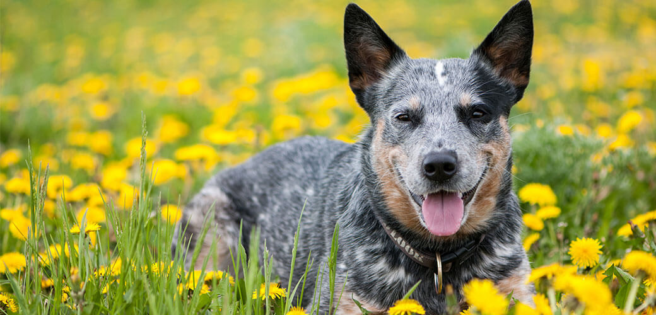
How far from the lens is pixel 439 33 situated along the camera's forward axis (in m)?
13.1

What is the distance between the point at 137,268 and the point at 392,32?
39.7 ft

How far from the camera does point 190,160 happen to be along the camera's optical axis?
498 centimetres

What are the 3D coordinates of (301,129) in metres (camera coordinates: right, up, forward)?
(-0.31, 0.33, 6.11)

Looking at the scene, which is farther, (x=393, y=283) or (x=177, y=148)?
(x=177, y=148)

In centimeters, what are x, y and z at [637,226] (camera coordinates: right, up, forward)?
(159, -35, 268)

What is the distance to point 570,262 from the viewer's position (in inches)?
137

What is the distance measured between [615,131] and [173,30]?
11331 millimetres

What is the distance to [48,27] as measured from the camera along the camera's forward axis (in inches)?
496

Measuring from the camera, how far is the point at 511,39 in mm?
3039

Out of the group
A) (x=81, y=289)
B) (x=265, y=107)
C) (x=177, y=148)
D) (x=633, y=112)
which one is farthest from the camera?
(x=265, y=107)

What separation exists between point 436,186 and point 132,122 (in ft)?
17.1

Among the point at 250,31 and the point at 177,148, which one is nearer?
the point at 177,148

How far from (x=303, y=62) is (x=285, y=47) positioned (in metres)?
1.10

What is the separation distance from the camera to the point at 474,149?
2674mm

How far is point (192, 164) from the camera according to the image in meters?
5.05

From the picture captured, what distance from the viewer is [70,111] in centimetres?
686

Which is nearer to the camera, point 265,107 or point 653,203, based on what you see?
point 653,203

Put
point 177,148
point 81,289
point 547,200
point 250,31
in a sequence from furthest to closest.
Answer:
point 250,31, point 177,148, point 547,200, point 81,289

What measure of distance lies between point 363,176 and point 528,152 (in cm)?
208

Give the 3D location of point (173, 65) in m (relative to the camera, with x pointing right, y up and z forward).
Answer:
(-3.02, 1.81, 10.21)

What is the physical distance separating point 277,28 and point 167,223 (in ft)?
34.6

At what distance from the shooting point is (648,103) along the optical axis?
6309mm
